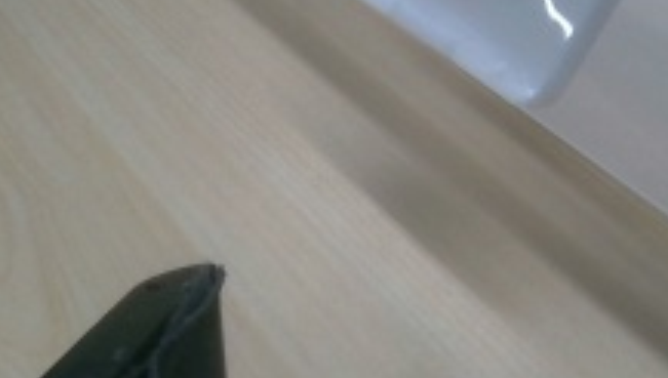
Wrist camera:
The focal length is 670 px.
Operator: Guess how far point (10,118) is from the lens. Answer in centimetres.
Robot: It's roughly 23.6 centimetres from the lens.
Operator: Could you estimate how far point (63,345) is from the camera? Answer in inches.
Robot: Looks like 7.2 inches.
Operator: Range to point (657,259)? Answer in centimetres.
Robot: I'd say 17.4 centimetres.
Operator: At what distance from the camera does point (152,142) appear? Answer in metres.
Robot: I'd say 0.222 metres.
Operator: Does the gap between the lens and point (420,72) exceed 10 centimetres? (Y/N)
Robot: Y.
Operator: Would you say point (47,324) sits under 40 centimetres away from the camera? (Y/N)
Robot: Y.
